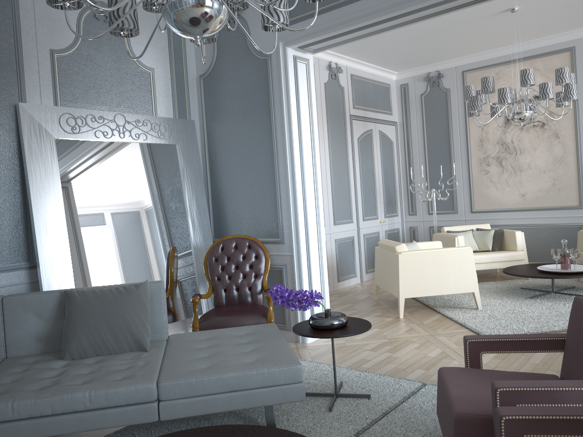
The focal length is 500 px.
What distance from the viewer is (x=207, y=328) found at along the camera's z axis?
3.35 meters

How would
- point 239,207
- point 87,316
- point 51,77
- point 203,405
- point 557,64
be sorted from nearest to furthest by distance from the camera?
point 203,405 → point 87,316 → point 51,77 → point 239,207 → point 557,64

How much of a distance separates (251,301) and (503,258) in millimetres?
3173

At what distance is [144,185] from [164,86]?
34.2 inches

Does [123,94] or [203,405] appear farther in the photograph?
[123,94]

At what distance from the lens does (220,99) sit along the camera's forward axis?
4.17m

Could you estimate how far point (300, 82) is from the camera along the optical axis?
150 inches

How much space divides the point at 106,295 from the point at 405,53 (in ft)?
15.9

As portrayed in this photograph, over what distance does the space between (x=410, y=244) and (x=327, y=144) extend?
160cm

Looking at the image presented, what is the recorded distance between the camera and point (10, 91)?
317 cm

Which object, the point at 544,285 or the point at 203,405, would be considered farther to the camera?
the point at 544,285

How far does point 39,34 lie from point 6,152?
83 cm

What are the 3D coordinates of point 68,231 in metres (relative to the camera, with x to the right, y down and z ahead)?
(-1.45, 0.14, 3.28)

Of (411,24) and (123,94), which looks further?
(123,94)

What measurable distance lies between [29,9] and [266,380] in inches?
111

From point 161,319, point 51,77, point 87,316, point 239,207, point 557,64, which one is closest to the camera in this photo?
point 87,316

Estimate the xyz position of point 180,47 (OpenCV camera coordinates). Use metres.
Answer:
(-0.92, -1.35, 4.22)

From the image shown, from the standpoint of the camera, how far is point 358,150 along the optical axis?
20.7 ft

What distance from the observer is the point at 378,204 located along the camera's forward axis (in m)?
6.64

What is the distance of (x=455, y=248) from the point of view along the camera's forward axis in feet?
14.4

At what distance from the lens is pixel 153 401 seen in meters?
2.03

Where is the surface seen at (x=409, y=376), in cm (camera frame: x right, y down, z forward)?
(68, 97, 291)

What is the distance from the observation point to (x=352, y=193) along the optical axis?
6.16 m
